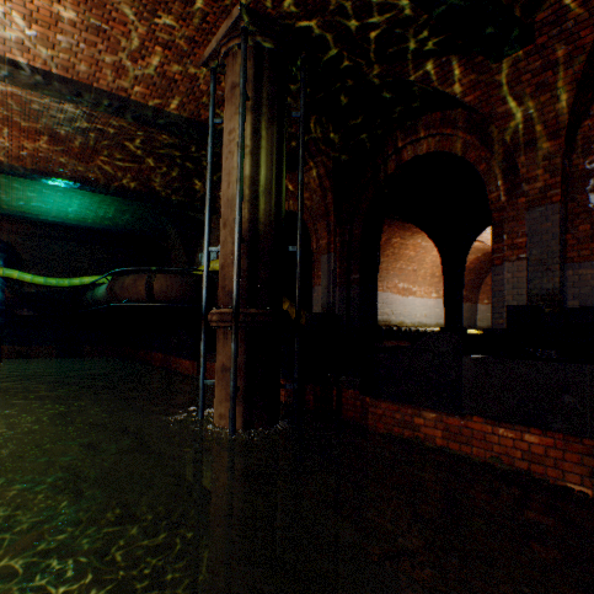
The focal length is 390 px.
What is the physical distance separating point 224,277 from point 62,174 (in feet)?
26.2

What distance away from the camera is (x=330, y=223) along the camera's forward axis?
1014 cm

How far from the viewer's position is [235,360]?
5.36 m

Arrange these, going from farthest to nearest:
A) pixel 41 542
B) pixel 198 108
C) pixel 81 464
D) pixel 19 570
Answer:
pixel 81 464, pixel 41 542, pixel 19 570, pixel 198 108

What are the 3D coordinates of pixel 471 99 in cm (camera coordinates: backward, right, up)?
(-665, 282, 321)

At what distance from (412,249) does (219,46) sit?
46.3 ft

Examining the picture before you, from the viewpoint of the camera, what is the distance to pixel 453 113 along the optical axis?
25.3ft

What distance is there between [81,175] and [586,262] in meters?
11.8

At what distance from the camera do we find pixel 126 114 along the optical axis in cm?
753

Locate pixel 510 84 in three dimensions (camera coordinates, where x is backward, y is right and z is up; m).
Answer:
(-6.20, 3.20, 3.19)

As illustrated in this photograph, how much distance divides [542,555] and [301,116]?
6.42 metres

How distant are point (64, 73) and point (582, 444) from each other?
29.0ft

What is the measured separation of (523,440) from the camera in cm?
427

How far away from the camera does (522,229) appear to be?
21.6 feet

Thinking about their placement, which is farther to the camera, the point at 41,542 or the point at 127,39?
the point at 41,542

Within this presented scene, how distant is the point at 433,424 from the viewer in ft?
16.9

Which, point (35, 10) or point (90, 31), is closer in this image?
point (35, 10)

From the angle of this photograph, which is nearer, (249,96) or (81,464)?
(249,96)

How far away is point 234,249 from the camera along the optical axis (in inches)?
230

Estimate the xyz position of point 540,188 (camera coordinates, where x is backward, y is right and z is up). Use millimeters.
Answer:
(-6284, 3723, 1650)

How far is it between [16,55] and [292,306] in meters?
8.17

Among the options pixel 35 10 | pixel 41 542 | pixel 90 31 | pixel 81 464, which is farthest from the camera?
pixel 81 464

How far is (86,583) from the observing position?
800 centimetres
